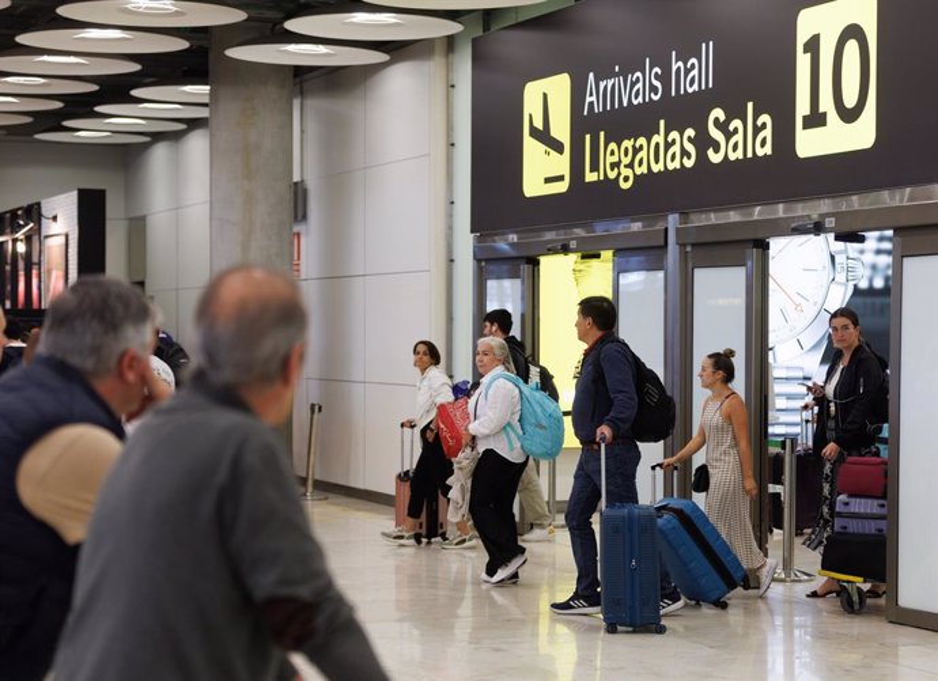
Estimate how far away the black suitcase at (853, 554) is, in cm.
920.3
